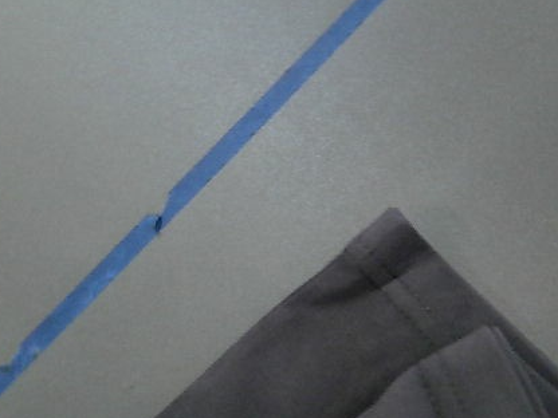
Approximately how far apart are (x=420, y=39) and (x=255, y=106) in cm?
6.7

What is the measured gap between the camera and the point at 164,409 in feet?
0.658

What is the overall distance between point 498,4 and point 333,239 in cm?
10.9

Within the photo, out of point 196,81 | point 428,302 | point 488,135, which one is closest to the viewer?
point 428,302

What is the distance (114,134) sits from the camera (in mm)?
262

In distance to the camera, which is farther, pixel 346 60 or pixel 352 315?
pixel 346 60

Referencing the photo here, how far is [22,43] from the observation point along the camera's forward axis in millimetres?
309

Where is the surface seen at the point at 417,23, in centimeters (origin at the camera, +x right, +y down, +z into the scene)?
(5.3, -7.1, 24.0)

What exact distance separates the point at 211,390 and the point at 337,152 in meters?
0.094

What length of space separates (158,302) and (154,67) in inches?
4.30

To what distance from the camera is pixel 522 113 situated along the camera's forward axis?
0.691ft

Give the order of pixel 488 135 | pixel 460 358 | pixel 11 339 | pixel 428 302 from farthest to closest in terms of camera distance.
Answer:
pixel 11 339, pixel 488 135, pixel 428 302, pixel 460 358

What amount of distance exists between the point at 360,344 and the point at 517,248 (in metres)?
0.057

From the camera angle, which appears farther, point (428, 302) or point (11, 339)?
point (11, 339)

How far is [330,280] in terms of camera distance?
20.2 cm

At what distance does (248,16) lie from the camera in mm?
270

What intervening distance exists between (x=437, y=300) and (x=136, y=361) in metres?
0.104

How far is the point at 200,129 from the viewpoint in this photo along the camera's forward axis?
0.818 feet

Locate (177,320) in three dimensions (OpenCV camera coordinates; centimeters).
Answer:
(-3.5, 3.9, 21.4)

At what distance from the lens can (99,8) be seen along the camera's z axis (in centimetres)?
30.2

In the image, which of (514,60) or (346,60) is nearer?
(514,60)

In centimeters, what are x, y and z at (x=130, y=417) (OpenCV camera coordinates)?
(-4.9, 6.9, 20.3)

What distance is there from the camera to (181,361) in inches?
8.14
